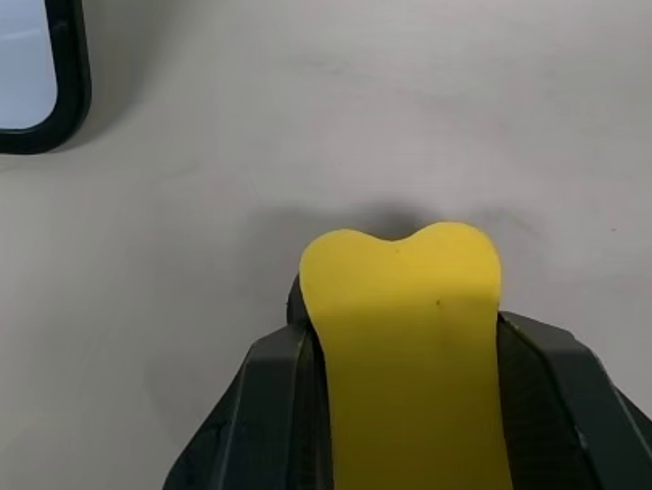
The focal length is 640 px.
* **camera depth of the yellow eraser at <412, 429>:** 8.6cm.
* **the spot at pixel <433, 319> depth (from camera):** 8.9cm.
* **distant one of the spot at pixel <222, 234>, the spot at pixel <356, 450>:** The spot at pixel <222, 234>.
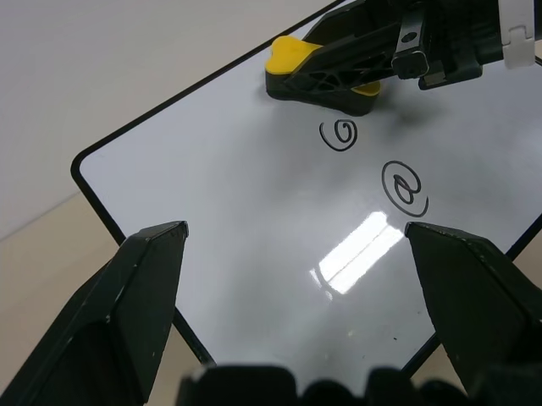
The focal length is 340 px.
* **camera depth of the whiteboard at <212, 220>:** 17.8cm.
* **the swirl at <406, 187> depth (from camera):** 19.4cm.
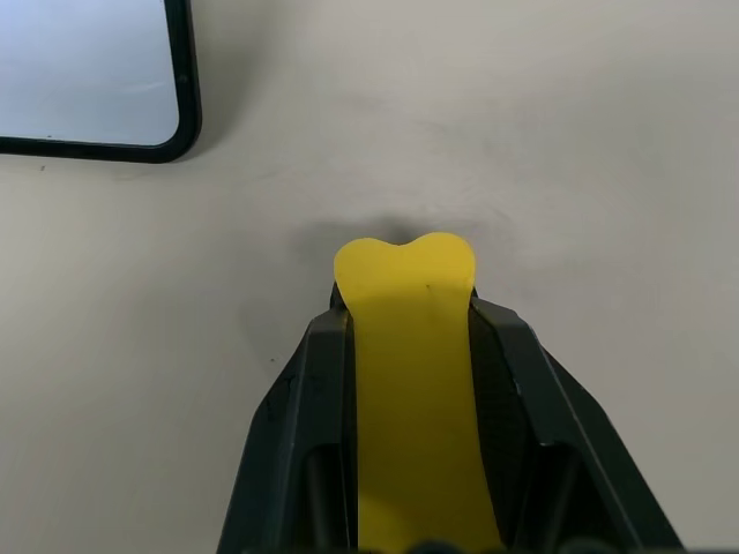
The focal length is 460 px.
* **camera depth of the yellow eraser at <410, 382>:** 8.5cm.
* **the spot at pixel <510, 98> depth (from camera):** 12.4cm.
